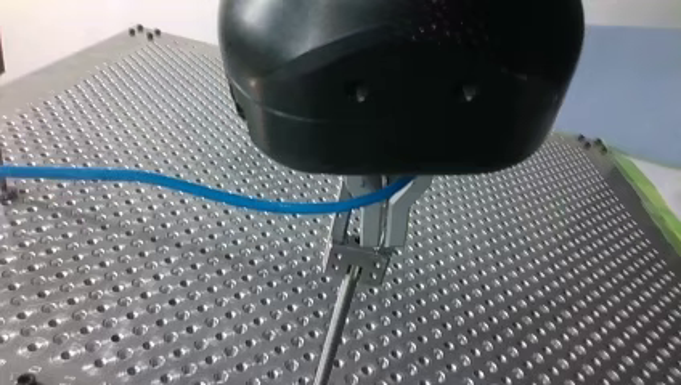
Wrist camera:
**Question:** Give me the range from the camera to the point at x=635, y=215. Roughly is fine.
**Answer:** 63 cm.

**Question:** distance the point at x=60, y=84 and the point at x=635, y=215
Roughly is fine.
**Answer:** 73 cm.

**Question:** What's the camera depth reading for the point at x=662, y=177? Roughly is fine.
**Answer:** 78 cm.

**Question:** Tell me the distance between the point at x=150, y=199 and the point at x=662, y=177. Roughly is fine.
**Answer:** 76 cm.

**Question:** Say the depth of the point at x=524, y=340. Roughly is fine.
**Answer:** 39 cm.

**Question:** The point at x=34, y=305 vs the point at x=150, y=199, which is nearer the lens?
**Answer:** The point at x=34, y=305.

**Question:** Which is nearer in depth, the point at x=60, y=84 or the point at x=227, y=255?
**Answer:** The point at x=227, y=255.

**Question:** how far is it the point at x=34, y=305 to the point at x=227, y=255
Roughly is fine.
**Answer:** 13 cm.

